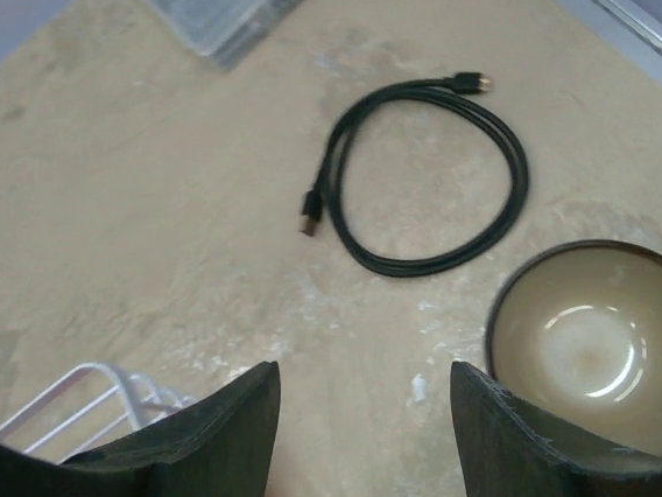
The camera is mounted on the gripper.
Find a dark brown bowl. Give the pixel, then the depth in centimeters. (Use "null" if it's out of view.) (610, 348), 28.4 centimetres
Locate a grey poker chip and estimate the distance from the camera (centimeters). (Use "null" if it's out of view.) null
